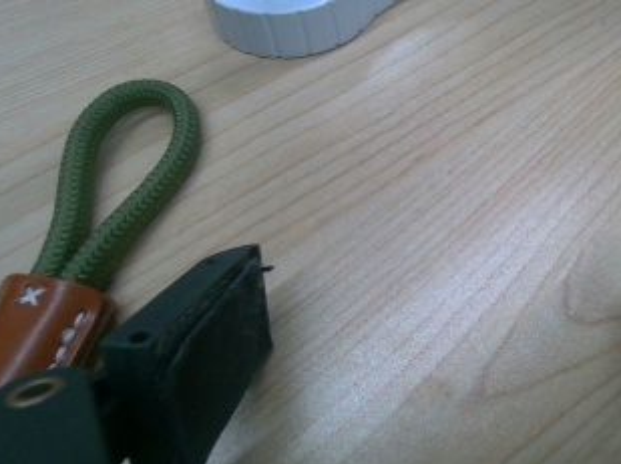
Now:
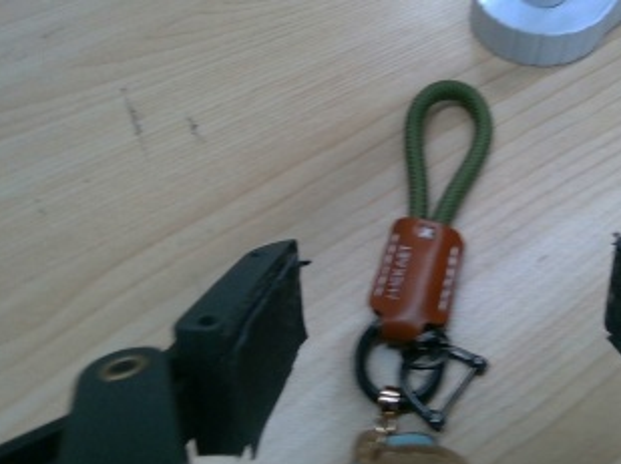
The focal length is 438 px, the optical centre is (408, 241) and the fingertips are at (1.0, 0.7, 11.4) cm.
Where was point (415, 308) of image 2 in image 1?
out of view
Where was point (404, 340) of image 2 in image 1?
out of view
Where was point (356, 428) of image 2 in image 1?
out of view
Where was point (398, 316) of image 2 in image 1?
out of view
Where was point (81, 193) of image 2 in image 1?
out of view
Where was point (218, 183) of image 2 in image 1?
out of view
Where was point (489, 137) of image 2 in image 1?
[194, 152]
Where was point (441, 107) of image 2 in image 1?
[145, 116]
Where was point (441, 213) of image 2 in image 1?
[85, 264]
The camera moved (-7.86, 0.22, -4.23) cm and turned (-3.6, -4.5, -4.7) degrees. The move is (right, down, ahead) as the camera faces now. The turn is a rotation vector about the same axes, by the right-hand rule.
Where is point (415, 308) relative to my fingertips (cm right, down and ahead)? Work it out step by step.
In image 1: out of view, so can't triangulate
Estimated depth ≈ 13.1 cm
Right of the camera = (x - centre x) × depth / focal length = (415 - 408) × 13.1 / 438 = 0.2 cm
Down from the camera = (y - centre y) × depth / focal length = (308 - 241) × 13.1 / 438 = 2.0 cm
From the fingertips = (right, down, depth) - fingertips = (0.2, 2.0, 13.1) - (1.0, 0.7, 11.4) = (-0.8, 1.3, 1.7) cm
Between the fingers? maybe
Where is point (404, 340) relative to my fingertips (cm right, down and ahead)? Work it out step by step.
In image 1: out of view, so can't triangulate
Estimated depth ≈ 13.1 cm
Right of the camera = (x - centre x) × depth / focal length = (404 - 408) × 13.1 / 438 = -0.1 cm
Down from the camera = (y - centre y) × depth / focal length = (340 - 241) × 13.1 / 438 = 3.0 cm
From the fingertips = (right, down, depth) - fingertips = (-0.1, 3.0, 13.1) - (1.0, 0.7, 11.4) = (-1.1, 2.3, 1.7) cm
Between the fingers? no
